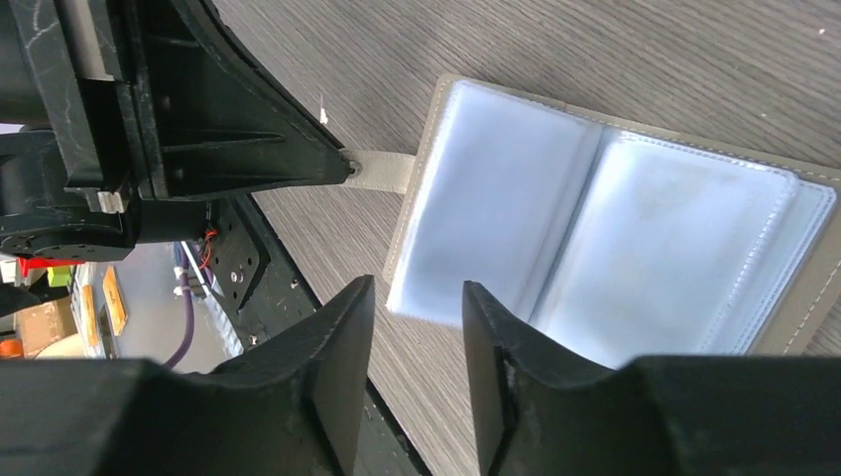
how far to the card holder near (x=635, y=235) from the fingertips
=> 8.2 cm
